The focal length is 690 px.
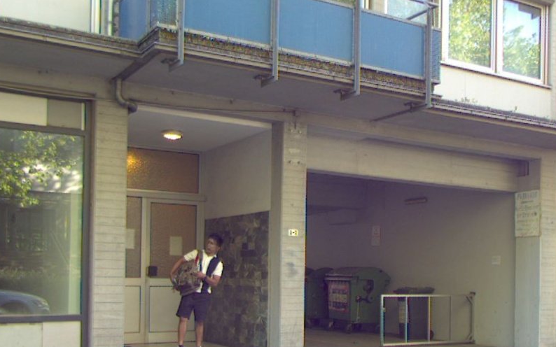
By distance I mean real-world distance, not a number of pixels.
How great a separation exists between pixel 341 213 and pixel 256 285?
749 cm

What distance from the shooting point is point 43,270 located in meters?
9.60

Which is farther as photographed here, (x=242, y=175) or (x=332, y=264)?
(x=332, y=264)

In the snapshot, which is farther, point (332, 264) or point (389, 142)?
point (332, 264)

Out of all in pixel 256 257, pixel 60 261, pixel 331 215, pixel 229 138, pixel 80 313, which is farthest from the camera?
pixel 331 215

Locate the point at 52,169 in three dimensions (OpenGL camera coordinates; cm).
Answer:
(-304, 3, -936)

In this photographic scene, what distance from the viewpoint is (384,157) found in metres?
11.2

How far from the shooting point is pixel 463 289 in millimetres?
13489

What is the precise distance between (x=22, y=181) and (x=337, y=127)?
5.44m

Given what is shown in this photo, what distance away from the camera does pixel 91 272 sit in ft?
26.5

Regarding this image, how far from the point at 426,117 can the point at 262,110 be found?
2544 millimetres

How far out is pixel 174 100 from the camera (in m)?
8.83

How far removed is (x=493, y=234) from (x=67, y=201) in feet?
26.5

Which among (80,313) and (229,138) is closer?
(80,313)

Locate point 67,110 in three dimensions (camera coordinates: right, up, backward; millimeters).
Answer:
(-2462, 698, -8225)

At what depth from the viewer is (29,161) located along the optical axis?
36.0 feet

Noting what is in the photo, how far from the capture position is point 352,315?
49.2ft

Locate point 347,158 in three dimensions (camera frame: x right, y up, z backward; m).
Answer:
(1.07, 0.20, -10.78)

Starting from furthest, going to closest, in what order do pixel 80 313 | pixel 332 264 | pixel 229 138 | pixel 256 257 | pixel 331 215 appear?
pixel 331 215
pixel 332 264
pixel 229 138
pixel 256 257
pixel 80 313

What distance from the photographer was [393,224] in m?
15.6

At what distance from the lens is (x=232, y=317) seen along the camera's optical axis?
10029 mm

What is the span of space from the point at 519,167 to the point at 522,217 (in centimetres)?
91

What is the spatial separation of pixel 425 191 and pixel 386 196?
1.35 metres
